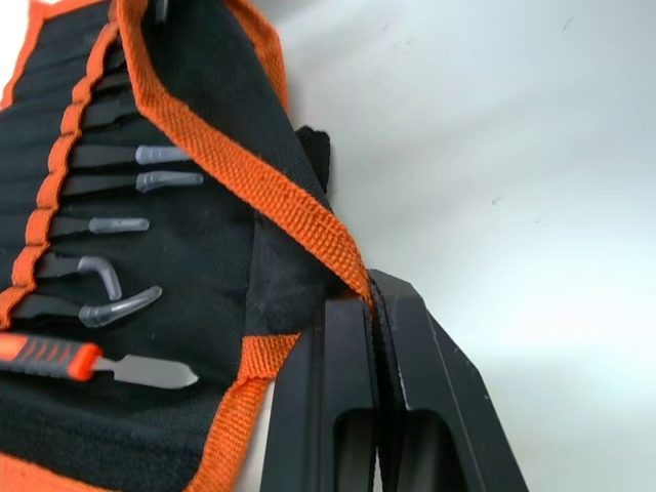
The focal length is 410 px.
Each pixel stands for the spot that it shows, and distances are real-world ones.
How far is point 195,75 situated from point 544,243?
4.54 inches

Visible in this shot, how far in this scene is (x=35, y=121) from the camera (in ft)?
0.586

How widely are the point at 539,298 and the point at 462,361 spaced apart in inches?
2.09

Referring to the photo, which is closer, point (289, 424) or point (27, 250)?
point (289, 424)

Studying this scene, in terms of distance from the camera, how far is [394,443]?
0.202ft

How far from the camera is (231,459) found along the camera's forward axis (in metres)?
0.090

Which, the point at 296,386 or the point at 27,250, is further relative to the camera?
the point at 27,250

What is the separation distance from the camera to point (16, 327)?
5.28 inches

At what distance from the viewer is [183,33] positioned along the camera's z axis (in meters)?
0.136

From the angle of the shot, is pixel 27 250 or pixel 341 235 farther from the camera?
pixel 27 250

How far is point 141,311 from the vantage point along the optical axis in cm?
12.2

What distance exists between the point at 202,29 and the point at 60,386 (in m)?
0.120

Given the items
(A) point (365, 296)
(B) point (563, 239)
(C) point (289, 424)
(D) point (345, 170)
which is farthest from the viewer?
(D) point (345, 170)

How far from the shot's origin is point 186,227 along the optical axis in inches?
5.20

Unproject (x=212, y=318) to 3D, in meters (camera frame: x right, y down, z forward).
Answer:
(-0.032, 0.020, 0.112)

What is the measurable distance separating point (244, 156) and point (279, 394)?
0.065 metres

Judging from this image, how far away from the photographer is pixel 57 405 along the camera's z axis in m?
0.109

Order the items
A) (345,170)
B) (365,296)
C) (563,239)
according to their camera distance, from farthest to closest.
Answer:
1. (345,170)
2. (563,239)
3. (365,296)

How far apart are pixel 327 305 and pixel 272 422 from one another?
2.2 centimetres

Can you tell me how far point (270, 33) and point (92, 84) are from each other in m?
0.083

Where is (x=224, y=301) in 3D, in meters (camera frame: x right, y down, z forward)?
(-0.029, 0.016, 0.114)

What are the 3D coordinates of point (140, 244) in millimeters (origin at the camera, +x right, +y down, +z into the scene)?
(-63, 0, 134)

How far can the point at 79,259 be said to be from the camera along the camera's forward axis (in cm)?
13.5
